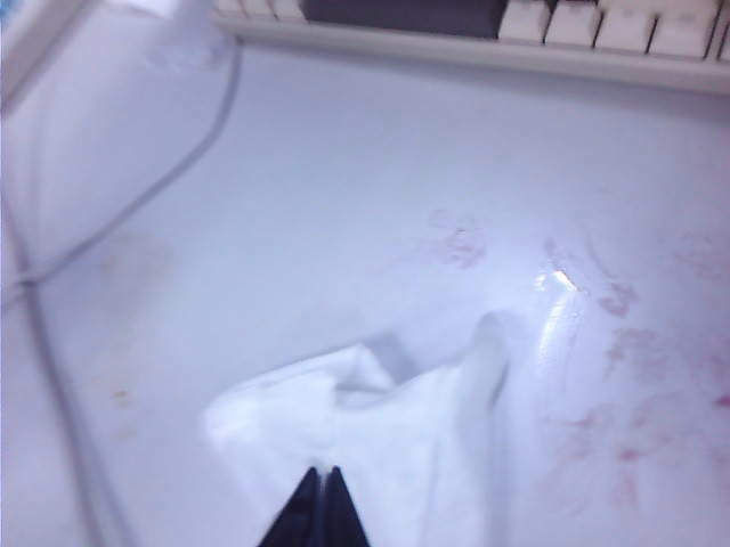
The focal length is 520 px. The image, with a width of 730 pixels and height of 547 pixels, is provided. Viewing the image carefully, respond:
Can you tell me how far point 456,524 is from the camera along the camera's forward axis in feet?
0.725

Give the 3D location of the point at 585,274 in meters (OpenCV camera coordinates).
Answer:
(0.099, 0.001, 0.240)

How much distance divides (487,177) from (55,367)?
272 millimetres

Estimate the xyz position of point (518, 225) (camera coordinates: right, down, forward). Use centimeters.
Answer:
(7.2, -2.3, 25.6)

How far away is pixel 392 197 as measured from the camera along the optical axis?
281 millimetres

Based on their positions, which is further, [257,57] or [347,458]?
[257,57]

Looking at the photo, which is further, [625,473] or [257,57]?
[257,57]

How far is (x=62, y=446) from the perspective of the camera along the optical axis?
290mm

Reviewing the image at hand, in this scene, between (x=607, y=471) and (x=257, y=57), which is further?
(x=257, y=57)

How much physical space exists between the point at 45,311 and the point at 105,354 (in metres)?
0.060

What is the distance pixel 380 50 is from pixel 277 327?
0.171 m

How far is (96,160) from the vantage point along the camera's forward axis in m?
0.357

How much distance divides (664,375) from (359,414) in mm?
133

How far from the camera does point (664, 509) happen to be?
8.03 inches

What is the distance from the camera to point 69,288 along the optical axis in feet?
1.068

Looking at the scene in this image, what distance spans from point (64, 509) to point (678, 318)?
31.8 centimetres

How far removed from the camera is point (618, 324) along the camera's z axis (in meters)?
0.229

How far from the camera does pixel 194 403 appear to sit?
275 mm

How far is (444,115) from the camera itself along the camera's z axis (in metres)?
0.289

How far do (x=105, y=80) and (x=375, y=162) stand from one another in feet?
0.759

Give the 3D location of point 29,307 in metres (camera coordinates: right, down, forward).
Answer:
(-0.217, 0.022, 0.330)
